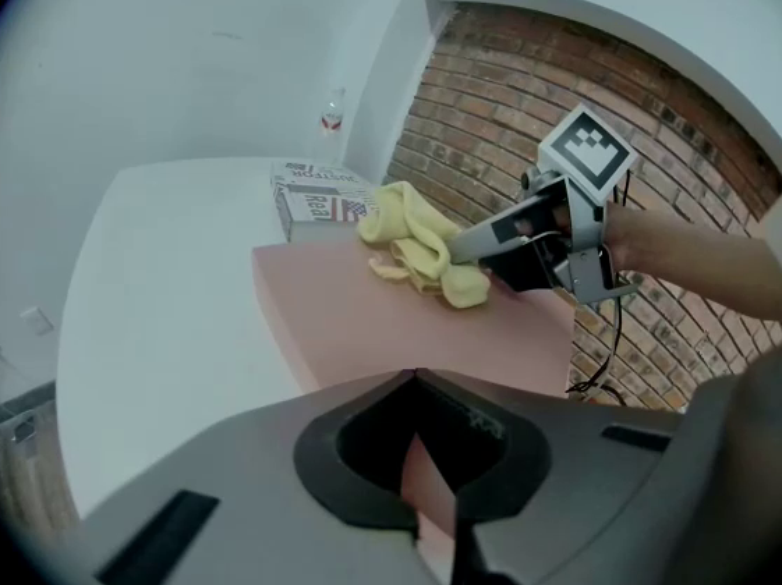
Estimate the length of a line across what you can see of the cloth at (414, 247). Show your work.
Actual span ~ 12.0 cm
Opposite edges: (376, 213), (478, 304)
Span in pixels = sqrt((478 - 376)**2 + (304 - 213)**2) = 137 px
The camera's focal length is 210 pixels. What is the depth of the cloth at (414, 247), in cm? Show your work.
Distance from the camera = focal length * actual span / span in pixels = 210 * 12.0 / 137 = 18.4 cm
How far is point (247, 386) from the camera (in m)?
0.114
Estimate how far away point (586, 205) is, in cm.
12.6
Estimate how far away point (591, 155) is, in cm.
11.9
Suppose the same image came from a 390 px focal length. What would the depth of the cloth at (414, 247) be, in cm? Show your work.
Distance from the camera = focal length * actual span / span in pixels = 390 * 12.0 / 137 = 34.2 cm
